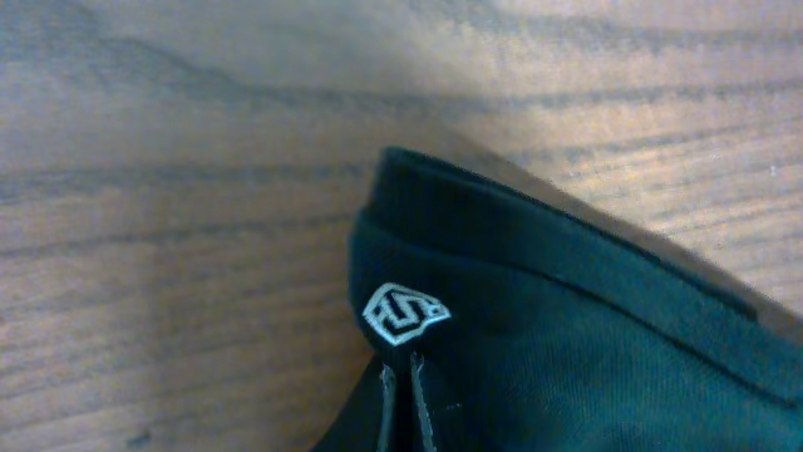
The fabric — depth? Report lengths in cm. Roughly is fine. Don't use digits.
Answer:
Ten centimetres.
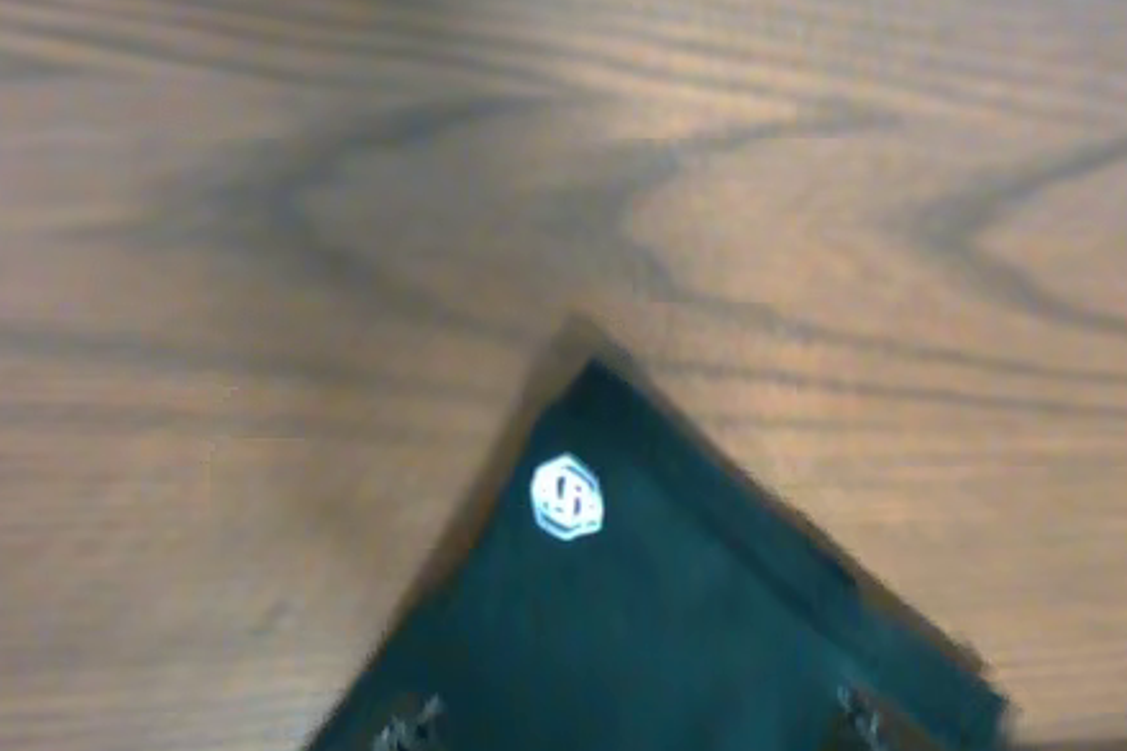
The fabric at column 628, row 652 — depth? Report lengths in cm. Roughly is fine. Don't use digits.
Answer:
Twenty centimetres.
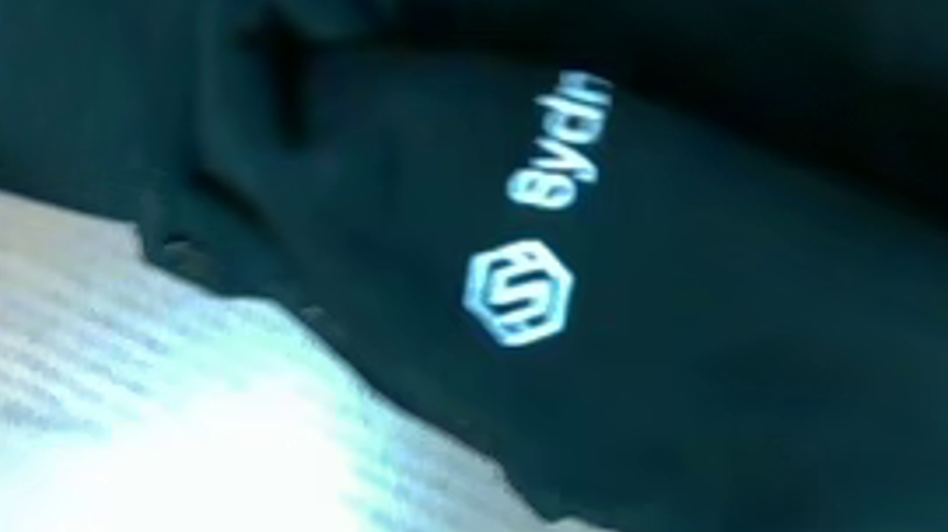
The black fabric at column 302, row 50 — depth? Report lengths in cm. Roughly is fine. Don't use digits.
Answer:
Twenty-eight centimetres.
